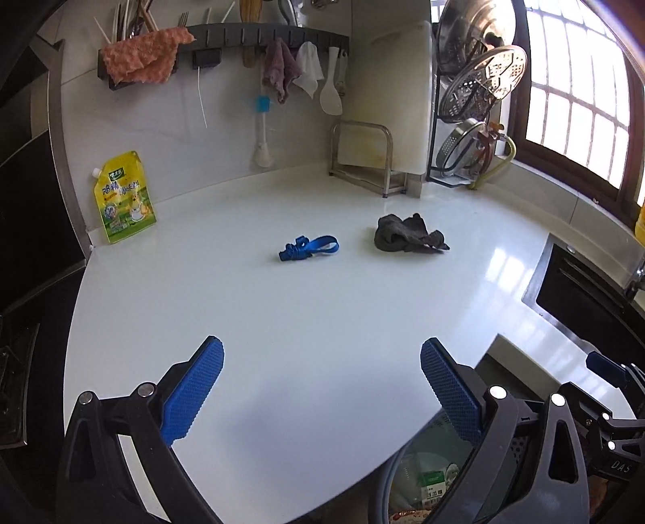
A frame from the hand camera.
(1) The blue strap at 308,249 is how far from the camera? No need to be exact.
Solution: Approx. 34 centimeters
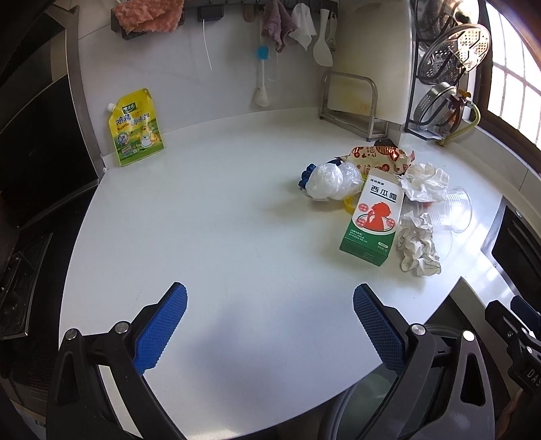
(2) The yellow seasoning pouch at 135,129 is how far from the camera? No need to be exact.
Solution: Approx. 39 centimeters
